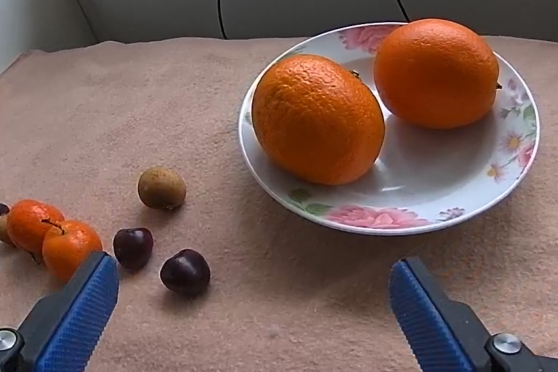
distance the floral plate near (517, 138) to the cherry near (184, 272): 19.0 centimetres
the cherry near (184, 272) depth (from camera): 19.1 centimetres
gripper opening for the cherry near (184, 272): 2.5 centimetres
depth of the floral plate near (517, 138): 18.5 centimetres
